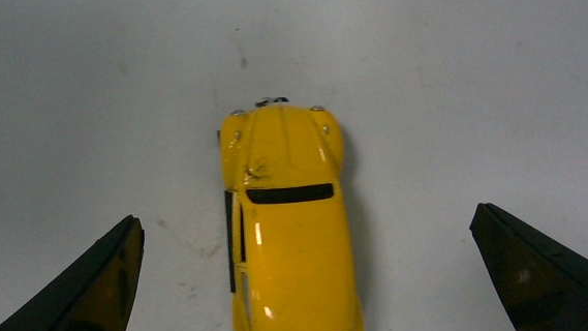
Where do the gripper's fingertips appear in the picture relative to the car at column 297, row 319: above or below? above
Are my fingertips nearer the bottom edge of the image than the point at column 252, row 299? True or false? false
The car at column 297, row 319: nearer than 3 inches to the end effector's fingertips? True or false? true
